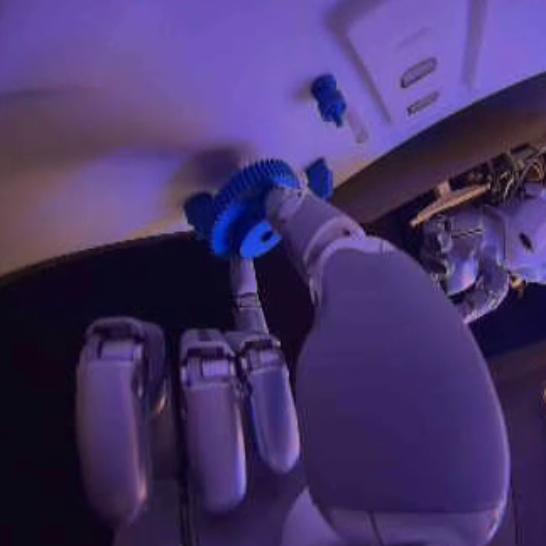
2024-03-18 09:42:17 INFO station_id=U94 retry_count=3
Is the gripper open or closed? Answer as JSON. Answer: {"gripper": "closed"}
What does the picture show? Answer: A robotic hand pinches a blue gear-like part beside a pale surface under purple light, with another blue part nearby and more robotic hardware at the right.
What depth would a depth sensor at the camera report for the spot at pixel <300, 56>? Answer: ~83 mm
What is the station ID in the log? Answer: The station ID is U94.
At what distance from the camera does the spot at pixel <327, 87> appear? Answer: ~99 mm
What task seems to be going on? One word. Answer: Grasping
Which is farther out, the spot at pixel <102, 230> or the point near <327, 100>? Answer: the spot at pixel <102, 230>
